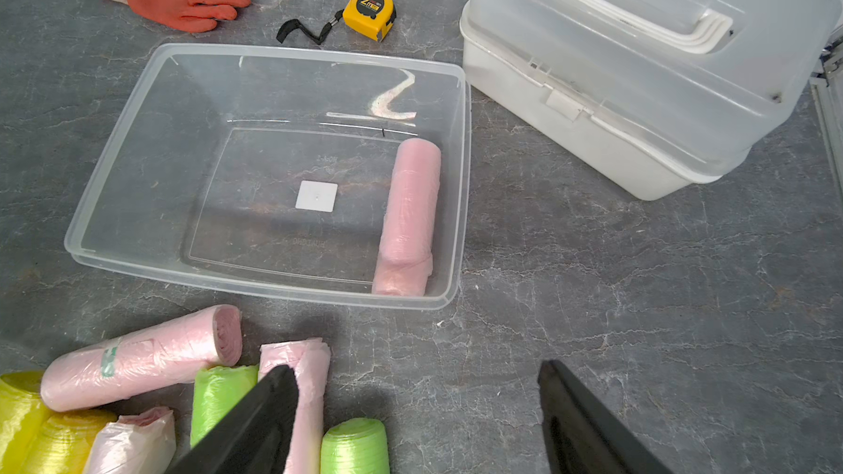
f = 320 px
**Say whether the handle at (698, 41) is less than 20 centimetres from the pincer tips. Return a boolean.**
false

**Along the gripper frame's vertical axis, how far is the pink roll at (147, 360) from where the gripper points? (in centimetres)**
down: 12.3 centimetres

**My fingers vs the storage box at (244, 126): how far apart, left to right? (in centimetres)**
left: 20.6 centimetres

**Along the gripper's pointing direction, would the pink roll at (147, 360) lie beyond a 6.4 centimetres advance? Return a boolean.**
true

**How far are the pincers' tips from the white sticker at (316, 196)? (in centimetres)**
approximately 27.4 centimetres

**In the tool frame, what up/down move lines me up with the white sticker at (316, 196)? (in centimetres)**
down: 5.1 centimetres

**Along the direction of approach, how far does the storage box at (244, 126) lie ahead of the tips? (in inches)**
approximately 12.4 inches

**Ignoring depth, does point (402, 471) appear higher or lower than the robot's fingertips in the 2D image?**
lower

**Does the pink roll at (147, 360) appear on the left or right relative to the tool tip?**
left

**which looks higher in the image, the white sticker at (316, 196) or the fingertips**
the white sticker at (316, 196)

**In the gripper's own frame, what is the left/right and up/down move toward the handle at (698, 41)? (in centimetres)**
right: 21.1 centimetres, up: 8.8 centimetres

